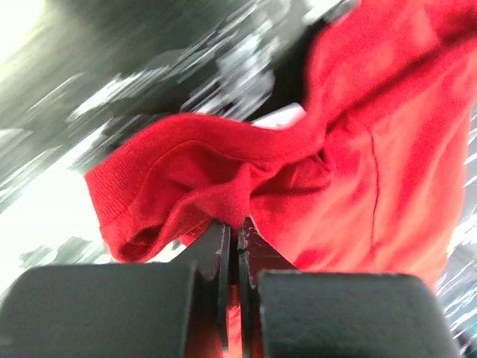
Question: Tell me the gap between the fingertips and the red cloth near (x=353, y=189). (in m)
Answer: around 0.07 meters

